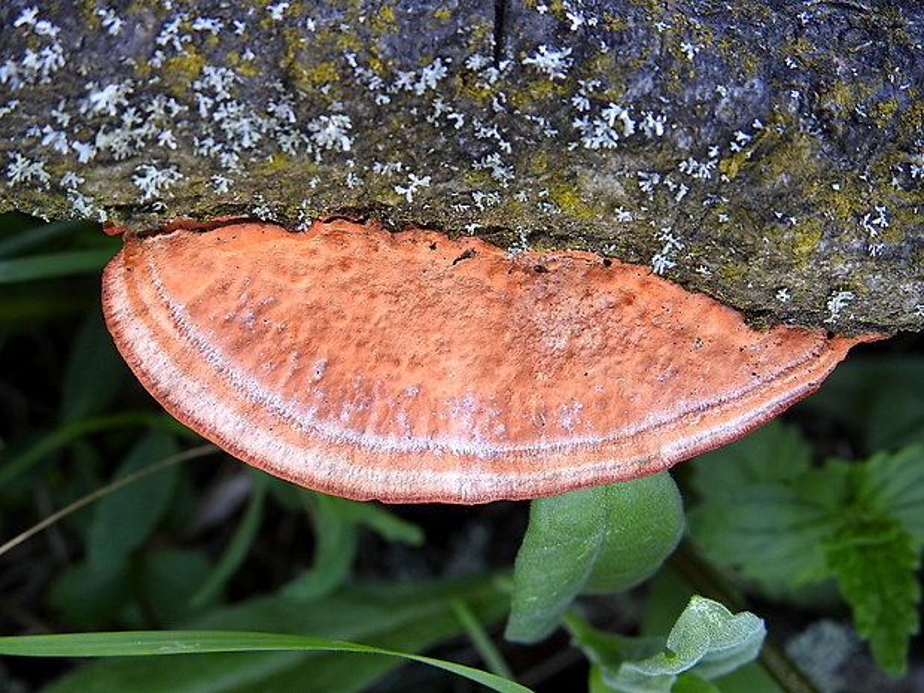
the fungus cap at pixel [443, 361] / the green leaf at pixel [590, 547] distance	28 millimeters
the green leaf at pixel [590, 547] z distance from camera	129 millimeters
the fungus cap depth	115 millimeters
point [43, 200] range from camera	107 millimeters
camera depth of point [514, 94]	105 millimeters
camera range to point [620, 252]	112 millimeters
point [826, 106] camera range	108 millimeters
